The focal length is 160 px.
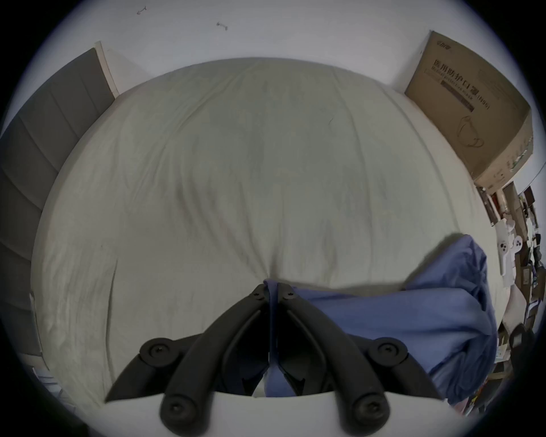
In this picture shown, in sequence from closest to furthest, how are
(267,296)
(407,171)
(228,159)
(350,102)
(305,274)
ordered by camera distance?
(267,296) < (305,274) < (228,159) < (407,171) < (350,102)

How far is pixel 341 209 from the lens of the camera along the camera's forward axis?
0.153 m

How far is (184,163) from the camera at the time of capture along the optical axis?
0.542 ft

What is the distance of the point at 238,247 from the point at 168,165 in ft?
0.452

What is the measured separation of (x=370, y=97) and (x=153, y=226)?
55.6 centimetres

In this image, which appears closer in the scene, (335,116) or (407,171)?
(407,171)

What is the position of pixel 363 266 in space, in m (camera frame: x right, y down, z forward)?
(0.083, 0.044, 0.131)

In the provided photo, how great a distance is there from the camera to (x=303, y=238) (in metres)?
0.138

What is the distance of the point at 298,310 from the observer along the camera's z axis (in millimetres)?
73

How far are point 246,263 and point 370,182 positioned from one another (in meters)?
0.167

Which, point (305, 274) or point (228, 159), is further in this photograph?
point (228, 159)

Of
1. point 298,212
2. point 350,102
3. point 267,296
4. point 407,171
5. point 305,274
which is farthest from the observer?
point 350,102

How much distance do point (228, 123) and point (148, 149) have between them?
0.126 meters

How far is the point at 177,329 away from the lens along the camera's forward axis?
0.323 ft

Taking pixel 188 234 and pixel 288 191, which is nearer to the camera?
pixel 188 234

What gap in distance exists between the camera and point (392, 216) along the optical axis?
0.507ft

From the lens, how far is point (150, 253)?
12.2 centimetres

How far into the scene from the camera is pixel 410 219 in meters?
0.156

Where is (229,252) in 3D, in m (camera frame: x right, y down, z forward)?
(-0.036, 0.028, 0.129)

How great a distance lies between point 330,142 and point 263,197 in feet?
0.413

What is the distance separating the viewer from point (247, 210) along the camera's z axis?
14.5 centimetres

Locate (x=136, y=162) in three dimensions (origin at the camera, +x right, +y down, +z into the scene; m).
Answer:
(-0.193, -0.081, 0.166)

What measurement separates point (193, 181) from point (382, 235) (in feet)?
0.680
